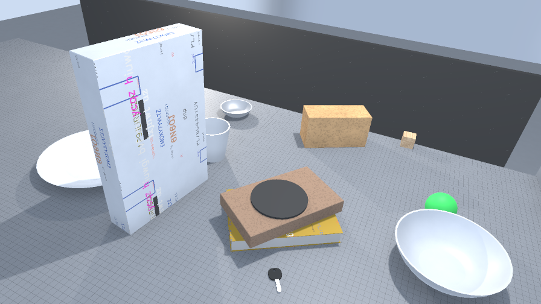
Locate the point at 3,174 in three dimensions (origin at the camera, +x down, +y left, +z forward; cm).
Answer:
(4.5, 53.9, 73.6)

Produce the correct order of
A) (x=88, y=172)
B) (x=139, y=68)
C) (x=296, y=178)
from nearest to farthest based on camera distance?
1. (x=139, y=68)
2. (x=296, y=178)
3. (x=88, y=172)

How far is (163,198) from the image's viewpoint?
2.177ft

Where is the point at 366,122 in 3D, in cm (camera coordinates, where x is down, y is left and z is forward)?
(-7.1, -23.0, 86.7)

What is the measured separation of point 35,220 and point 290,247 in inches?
17.64

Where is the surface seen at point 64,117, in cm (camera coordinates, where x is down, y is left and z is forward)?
(-8.9, 53.0, 93.5)

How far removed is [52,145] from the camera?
78.9 centimetres

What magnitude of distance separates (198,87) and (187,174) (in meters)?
0.172

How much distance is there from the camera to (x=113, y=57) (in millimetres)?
473

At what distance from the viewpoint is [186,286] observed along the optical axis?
54.8cm

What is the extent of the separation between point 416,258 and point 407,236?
3.8cm

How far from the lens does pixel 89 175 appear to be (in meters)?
0.742

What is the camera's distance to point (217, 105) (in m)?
1.042

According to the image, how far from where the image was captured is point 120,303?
519 millimetres

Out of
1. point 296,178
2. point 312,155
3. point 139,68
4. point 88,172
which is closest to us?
point 139,68

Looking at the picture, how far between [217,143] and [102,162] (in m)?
0.265

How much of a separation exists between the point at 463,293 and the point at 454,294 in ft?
0.041

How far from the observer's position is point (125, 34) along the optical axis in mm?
1598

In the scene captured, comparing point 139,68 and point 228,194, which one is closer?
point 139,68

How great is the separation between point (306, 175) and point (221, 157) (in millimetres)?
212

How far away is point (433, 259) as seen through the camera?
61.9cm

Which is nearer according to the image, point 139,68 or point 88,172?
point 139,68

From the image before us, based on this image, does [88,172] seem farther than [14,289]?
Yes
